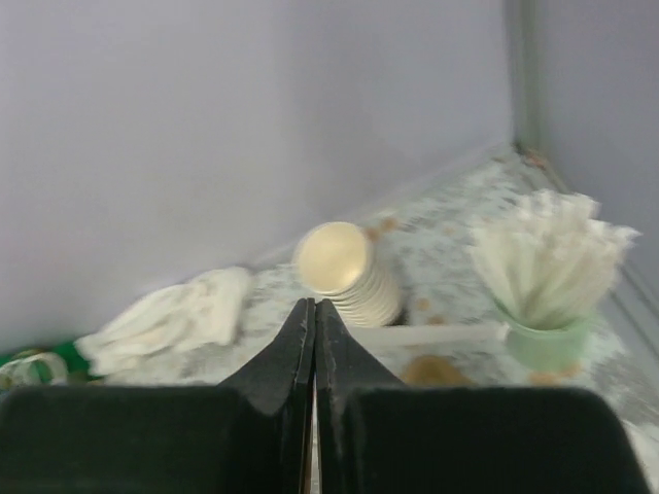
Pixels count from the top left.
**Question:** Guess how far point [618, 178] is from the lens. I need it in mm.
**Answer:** 560 millimetres.

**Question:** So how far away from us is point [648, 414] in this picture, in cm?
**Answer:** 51.6 centimetres.

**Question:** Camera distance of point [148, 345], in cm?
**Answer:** 82.7 centimetres.

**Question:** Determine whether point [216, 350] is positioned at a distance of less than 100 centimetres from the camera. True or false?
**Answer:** True.

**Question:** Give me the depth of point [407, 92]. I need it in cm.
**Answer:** 65.0 centimetres.

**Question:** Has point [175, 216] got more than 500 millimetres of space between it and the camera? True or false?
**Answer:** True.

